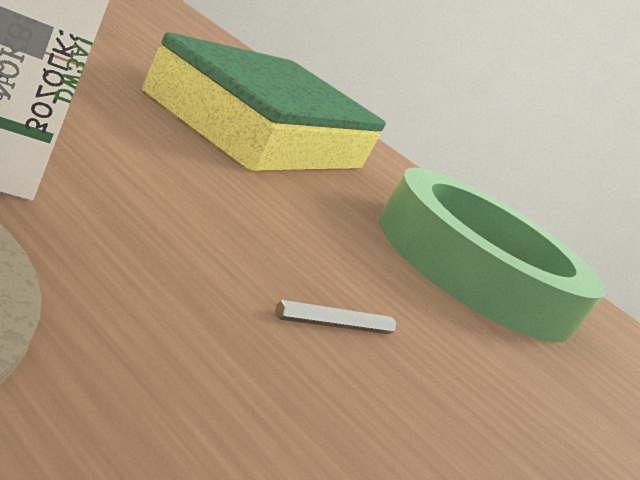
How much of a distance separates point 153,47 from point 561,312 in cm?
26.5

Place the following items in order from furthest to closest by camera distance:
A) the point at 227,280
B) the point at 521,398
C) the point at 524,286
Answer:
the point at 524,286
the point at 521,398
the point at 227,280

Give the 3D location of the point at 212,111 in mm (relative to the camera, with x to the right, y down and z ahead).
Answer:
(-46, -55, 307)

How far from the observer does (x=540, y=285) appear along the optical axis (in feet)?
0.936

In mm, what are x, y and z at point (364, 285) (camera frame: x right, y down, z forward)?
(16, 16, 260)

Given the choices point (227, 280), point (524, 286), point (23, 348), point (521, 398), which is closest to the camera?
point (23, 348)

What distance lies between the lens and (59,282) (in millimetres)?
172

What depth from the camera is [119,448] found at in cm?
13.6

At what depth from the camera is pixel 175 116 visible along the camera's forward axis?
1.046 ft

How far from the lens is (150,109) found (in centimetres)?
31.4

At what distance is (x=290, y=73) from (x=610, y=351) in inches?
8.15

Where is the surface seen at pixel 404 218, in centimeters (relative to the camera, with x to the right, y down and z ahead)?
(3.6, -0.9, 30.9)

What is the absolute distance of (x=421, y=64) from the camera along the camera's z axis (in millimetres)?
3133

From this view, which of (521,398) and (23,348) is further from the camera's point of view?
(521,398)

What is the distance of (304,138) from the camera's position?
0.322 m

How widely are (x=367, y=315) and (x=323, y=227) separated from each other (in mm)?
72

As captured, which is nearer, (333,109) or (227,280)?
(227,280)

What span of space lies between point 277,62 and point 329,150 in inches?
2.61

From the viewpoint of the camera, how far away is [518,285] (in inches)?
11.23

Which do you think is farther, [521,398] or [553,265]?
[553,265]

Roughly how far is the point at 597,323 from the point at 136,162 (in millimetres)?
240

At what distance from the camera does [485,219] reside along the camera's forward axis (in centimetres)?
37.1

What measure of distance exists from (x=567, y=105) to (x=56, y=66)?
124.17 inches
